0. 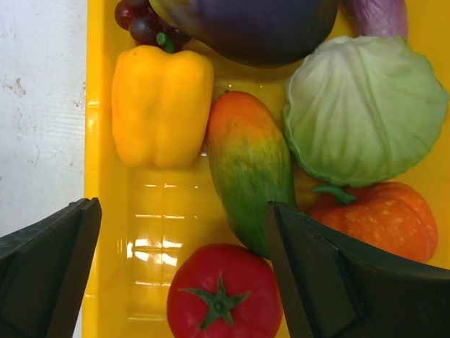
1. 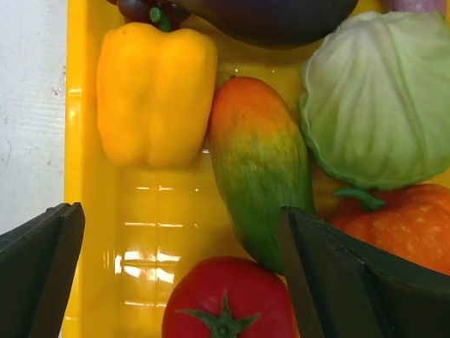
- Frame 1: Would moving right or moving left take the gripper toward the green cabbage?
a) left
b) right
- b
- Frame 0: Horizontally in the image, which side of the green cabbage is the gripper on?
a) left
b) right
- a
